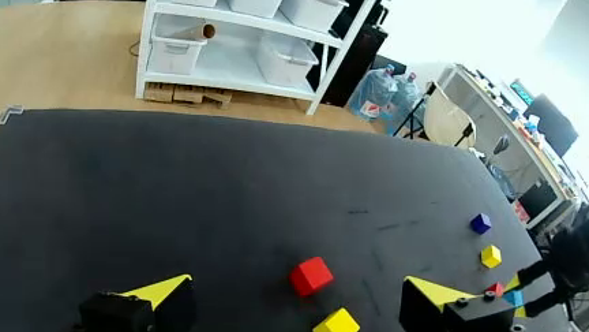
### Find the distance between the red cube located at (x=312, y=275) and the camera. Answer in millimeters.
Around 281 millimeters.

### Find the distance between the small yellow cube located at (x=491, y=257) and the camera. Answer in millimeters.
Around 442 millimeters.

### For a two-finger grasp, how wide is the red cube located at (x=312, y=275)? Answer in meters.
Best guess: 0.040 meters.

